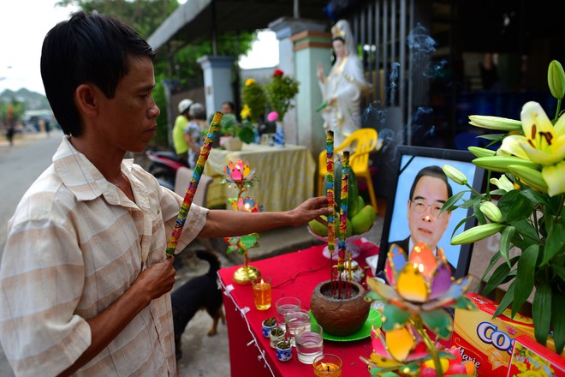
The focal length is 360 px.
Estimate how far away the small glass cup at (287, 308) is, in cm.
142.4
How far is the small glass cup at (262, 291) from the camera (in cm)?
153.8
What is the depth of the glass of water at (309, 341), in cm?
118.2
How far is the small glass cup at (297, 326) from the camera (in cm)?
129.7
